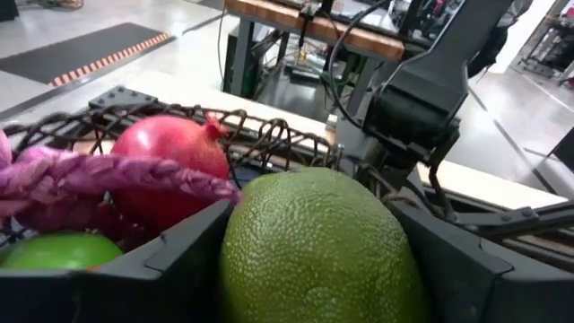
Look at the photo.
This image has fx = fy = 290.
<question>If a card slides sideways across the lens and the smaller lime near (54, 251) is still visible after the big green lime near (313, 251) is hidden, which side did the card come from, right or left?</question>
<answer>Right</answer>
<question>If you ran np.flipud on the photo, which side would the red round fruit near (170, 147) appear on, left or right?</question>
<answer>Left</answer>
<question>Suppose the photo is turned upside down. Does the big green lime near (313, 251) end up nearer the top than the red round fruit near (170, 147)?</question>
<answer>Yes</answer>
<question>If the picture were reflected across its vertical centre line, is the big green lime near (313, 251) then to the left or right of the smaller lime near (54, 251)?</question>
<answer>Left</answer>
<question>If a radar at the camera scanned the scene, which of the red round fruit near (170, 147) or the big green lime near (313, 251) would give the shorter echo delay?</question>
<answer>The big green lime</answer>
